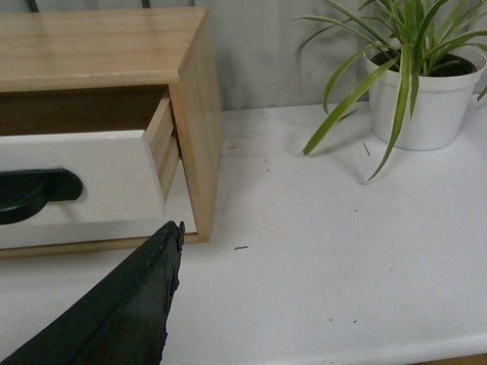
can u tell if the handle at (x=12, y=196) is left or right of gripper left
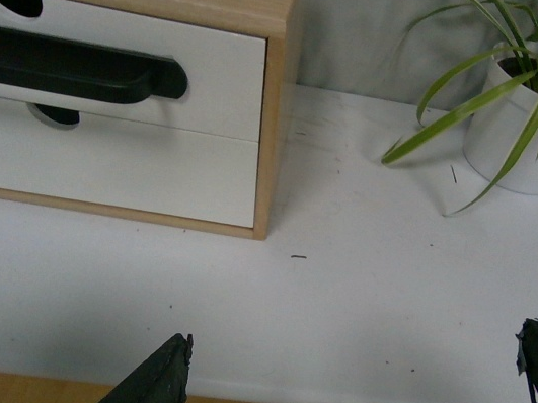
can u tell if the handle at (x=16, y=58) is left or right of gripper left
